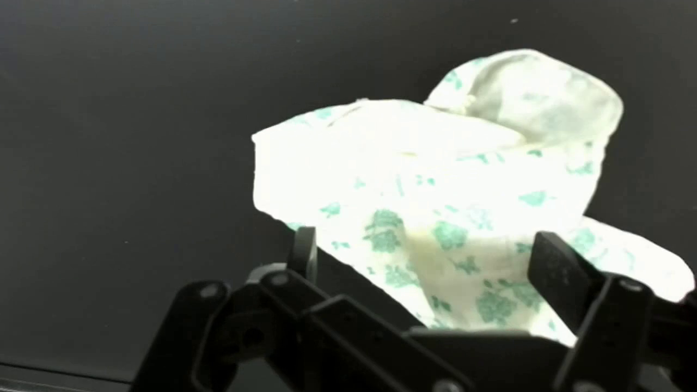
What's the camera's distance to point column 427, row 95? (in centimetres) 17.7 centimetres
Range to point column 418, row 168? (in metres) 0.172 metres
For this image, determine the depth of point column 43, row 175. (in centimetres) 22.9 centimetres
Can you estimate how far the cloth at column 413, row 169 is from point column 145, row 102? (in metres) 0.135 metres
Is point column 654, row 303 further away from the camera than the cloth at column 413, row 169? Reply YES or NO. NO
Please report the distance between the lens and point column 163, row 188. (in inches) 8.8 inches
